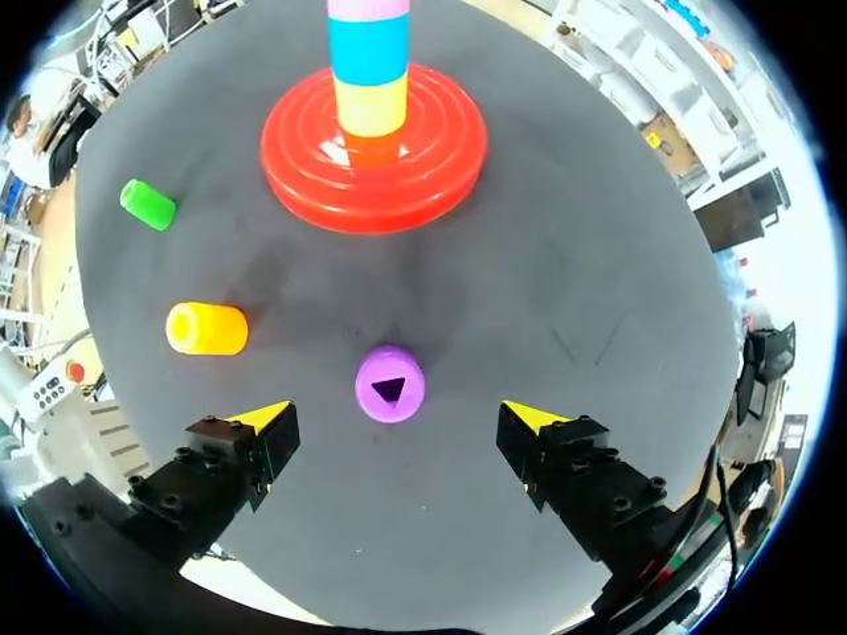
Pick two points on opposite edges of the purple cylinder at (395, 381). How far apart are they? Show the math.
Real size ≈ 3.0 cm
Endpoints: (358, 403), (419, 367)
Size in the image = √((419 − 358)² + (403 − 367)²) = 71 px
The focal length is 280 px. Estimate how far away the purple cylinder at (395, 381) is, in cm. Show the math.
Depth = focal length × real size ÷ size in the image = 280 × 3.0 ÷ 71 = 11.8 cm
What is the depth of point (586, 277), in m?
0.18
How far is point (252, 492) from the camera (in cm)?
6.1
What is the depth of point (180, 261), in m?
0.17
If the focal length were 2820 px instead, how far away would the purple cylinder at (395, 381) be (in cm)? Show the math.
Depth = focal length × real size ÷ size in the image = 2820 × 3.0 ÷ 71 = 119.2 cm
